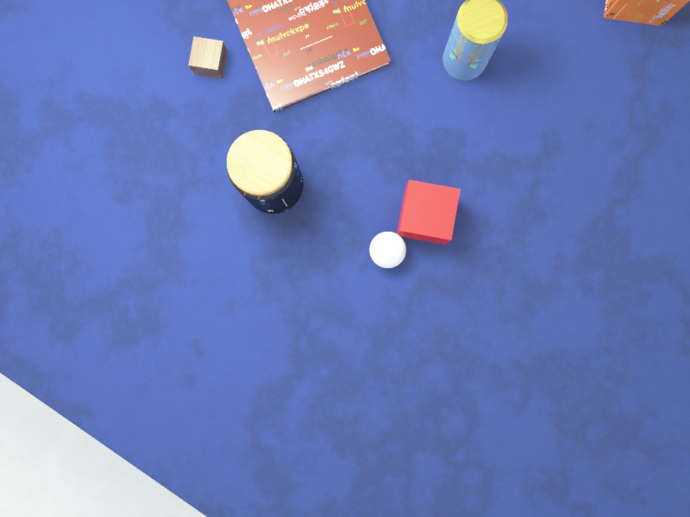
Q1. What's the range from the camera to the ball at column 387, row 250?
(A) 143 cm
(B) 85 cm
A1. (B)

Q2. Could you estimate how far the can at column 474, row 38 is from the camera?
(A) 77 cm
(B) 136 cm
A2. (A)

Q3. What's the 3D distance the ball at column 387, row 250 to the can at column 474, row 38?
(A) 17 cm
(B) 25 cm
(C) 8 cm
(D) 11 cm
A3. (B)

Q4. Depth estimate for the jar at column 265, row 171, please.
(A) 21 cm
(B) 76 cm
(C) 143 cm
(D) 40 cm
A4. (B)

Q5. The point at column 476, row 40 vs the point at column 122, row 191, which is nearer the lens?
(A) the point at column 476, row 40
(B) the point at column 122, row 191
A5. (A)

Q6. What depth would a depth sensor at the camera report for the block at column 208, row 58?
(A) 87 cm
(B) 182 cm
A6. (A)

